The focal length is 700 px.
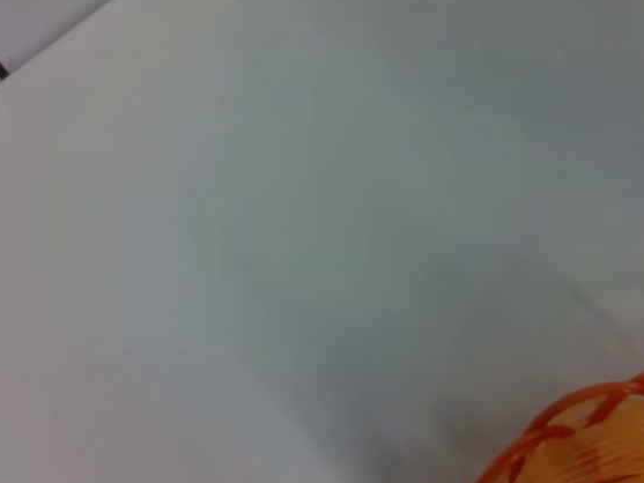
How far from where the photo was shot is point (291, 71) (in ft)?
0.84

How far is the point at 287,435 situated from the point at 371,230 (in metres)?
0.07

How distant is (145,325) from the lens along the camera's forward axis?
23.0cm

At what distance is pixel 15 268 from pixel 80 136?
5.3 centimetres

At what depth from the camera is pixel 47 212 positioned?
246 millimetres

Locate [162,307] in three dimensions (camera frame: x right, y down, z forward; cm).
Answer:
(-5.3, 2.2, 23.2)

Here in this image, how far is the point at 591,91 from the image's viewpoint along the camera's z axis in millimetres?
248

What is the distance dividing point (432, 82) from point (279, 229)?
0.08m

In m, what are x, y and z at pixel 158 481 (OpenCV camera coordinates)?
(-0.050, 0.073, 0.213)

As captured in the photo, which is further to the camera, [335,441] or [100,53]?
[100,53]

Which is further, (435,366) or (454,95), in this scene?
(454,95)

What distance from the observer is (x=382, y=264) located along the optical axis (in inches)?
9.10

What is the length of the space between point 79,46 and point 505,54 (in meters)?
0.16

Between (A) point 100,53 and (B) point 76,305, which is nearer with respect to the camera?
(B) point 76,305

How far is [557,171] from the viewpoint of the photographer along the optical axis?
241 mm

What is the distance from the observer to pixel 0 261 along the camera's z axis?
242 mm

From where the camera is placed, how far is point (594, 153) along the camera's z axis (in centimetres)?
24.2

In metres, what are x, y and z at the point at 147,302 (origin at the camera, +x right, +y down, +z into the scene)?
(-0.058, 0.020, 0.232)

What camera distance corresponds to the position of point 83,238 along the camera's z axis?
0.24 meters

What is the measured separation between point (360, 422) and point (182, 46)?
0.15 meters

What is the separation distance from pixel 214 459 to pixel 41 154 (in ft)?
0.41
